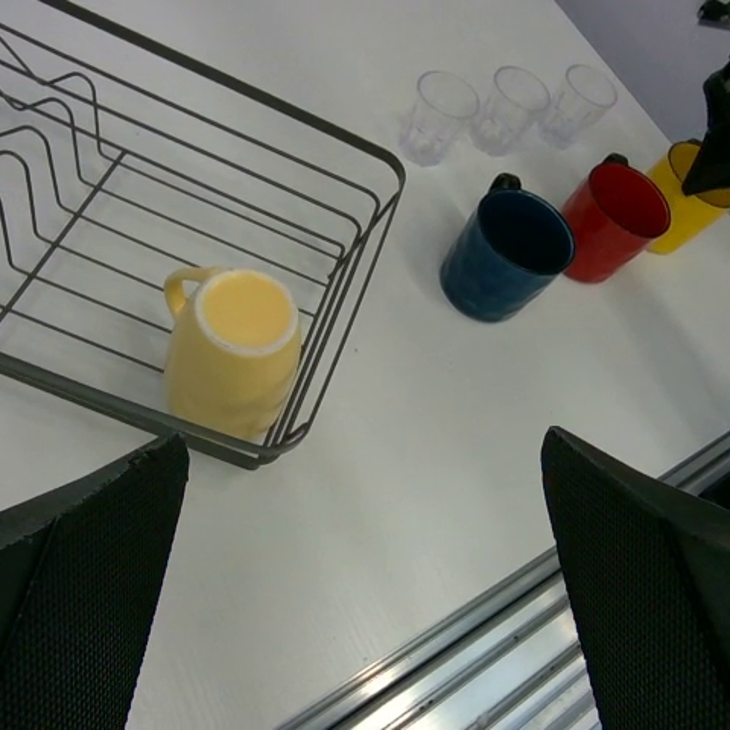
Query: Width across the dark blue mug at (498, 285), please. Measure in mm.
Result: 79mm.
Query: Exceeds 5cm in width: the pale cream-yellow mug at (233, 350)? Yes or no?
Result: Yes.
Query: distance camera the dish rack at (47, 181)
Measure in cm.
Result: 45.5cm.
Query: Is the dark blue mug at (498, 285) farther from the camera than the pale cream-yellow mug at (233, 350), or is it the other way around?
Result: The dark blue mug.
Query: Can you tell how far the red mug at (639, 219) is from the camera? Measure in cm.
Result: 57.9cm.
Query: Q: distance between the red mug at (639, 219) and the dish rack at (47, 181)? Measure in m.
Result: 0.527m.
